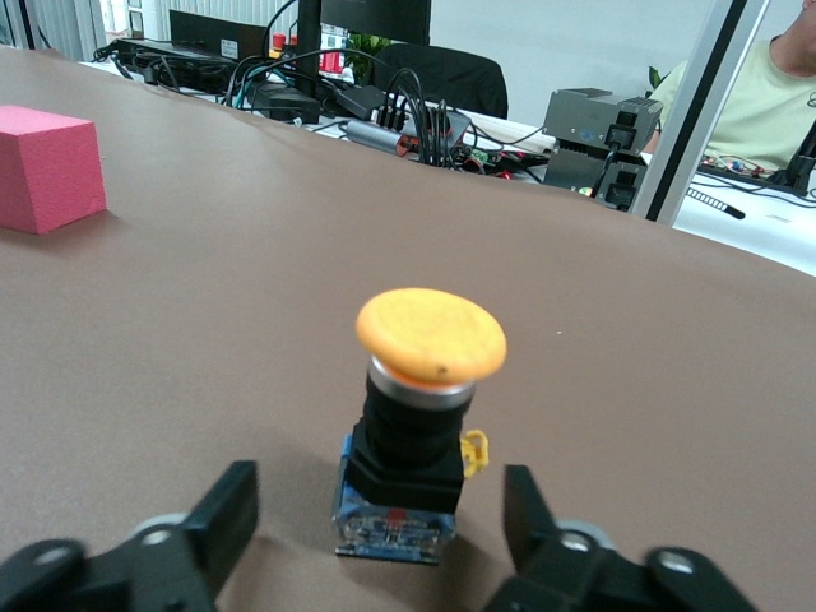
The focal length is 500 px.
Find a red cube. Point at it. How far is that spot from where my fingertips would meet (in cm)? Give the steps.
Where the fingertips would meet: pixel (381, 498), depth: about 16.4 cm
Red cube: pixel (52, 188), depth: about 29.5 cm
Forward = object depth - fingertip depth = 29.5 - 16.4 = 13.1 cm
Right of the fingertips: about -20.6 cm
Down from the fingertips: about -13.7 cm
Straight-line distance = sqrt(forward^2 + right^2 + down^2) = sqrt(13.1^2 + (-20.6)^2 + (-13.7)^2) = 28.0 cm
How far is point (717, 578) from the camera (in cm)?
9.6
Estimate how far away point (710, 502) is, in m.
0.19
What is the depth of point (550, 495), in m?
0.18
